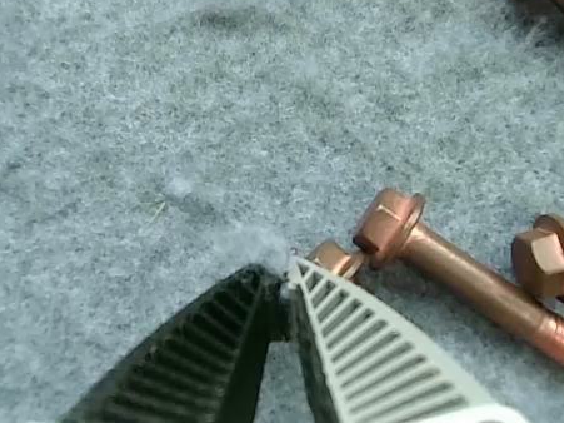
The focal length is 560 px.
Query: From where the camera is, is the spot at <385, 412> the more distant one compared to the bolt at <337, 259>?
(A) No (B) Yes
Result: A
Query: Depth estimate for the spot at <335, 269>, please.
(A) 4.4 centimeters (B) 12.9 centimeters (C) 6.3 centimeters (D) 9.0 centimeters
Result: B
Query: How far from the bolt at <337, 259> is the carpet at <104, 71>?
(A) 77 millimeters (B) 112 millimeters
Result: A
